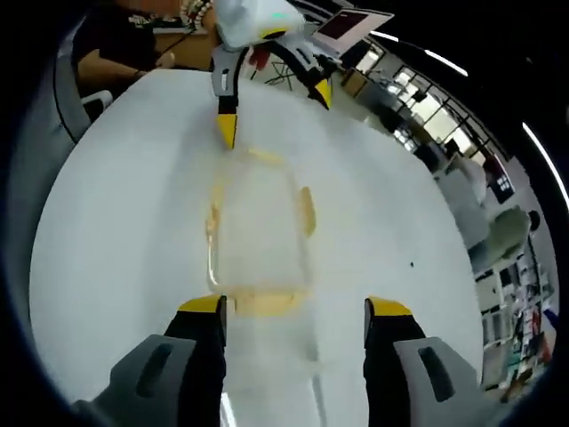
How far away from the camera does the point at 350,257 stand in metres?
0.231

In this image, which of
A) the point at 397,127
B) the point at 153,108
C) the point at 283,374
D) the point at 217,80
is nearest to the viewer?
the point at 283,374

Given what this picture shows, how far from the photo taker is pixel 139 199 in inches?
5.84

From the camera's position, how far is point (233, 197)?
0.663 ft

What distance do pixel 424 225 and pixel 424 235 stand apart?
0.129 ft

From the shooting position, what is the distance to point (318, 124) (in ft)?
1.298

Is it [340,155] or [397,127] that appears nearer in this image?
[340,155]

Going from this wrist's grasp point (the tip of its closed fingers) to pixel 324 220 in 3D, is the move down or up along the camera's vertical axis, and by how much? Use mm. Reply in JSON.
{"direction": "up", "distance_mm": 51}

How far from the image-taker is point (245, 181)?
0.724 feet

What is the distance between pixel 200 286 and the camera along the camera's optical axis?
142 millimetres

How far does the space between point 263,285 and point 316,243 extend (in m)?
0.082

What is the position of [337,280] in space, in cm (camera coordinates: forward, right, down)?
(20.5, 5.2, 7.4)

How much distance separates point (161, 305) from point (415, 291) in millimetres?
358

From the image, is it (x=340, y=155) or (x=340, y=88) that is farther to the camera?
(x=340, y=88)

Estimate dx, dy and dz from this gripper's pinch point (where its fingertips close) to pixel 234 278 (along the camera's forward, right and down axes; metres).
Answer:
(0.031, -0.064, 0.001)

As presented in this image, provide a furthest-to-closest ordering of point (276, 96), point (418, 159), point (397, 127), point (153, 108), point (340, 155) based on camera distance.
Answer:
point (397, 127), point (418, 159), point (276, 96), point (340, 155), point (153, 108)

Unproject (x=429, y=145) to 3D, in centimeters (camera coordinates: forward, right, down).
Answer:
(332.7, 323.7, -167.1)

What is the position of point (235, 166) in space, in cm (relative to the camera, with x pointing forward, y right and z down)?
(22.5, -7.2, -6.3)

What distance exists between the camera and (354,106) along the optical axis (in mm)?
3506

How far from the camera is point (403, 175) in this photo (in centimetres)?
48.8

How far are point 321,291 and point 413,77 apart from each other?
6596mm

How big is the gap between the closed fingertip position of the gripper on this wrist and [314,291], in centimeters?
6.4

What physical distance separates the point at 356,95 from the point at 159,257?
504.7 centimetres

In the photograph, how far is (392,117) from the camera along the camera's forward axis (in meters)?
3.826

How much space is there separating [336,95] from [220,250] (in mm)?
4265

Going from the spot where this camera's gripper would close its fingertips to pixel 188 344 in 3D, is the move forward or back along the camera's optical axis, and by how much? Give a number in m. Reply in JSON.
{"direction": "back", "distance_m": 0.072}

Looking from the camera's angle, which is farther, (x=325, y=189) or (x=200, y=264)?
(x=325, y=189)
